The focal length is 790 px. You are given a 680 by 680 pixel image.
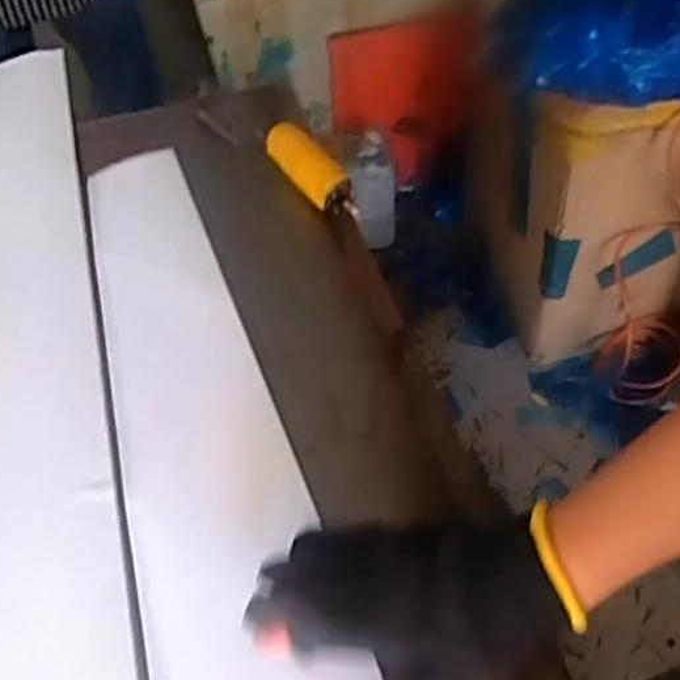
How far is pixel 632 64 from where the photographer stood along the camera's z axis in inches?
44.27

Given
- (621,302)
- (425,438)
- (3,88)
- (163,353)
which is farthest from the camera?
(621,302)

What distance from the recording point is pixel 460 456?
54.5 cm

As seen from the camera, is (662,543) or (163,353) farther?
(163,353)

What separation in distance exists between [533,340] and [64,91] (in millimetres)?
1011

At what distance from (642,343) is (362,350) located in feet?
3.316

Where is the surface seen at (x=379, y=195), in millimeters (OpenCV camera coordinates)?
(86, -297, 1678)

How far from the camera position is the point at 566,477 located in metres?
1.419

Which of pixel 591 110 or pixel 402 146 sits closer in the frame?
pixel 591 110

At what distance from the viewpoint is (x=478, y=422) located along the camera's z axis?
1.498 m

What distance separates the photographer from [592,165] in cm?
120.6

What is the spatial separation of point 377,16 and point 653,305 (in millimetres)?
731

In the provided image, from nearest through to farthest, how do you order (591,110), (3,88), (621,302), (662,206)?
1. (3,88)
2. (591,110)
3. (662,206)
4. (621,302)

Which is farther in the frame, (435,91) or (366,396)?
(435,91)

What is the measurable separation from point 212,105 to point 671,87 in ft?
2.221

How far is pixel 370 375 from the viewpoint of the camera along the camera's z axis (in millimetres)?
594

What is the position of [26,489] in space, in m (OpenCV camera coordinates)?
(-0.216, 0.105, 0.553)

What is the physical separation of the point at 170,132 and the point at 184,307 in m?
0.253

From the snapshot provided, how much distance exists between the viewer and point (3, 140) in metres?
0.806

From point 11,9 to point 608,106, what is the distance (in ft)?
3.428

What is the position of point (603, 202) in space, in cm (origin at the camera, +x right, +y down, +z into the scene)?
(42.3, -21.7, 125.6)

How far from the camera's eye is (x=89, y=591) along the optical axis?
0.518m

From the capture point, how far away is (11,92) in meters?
0.837
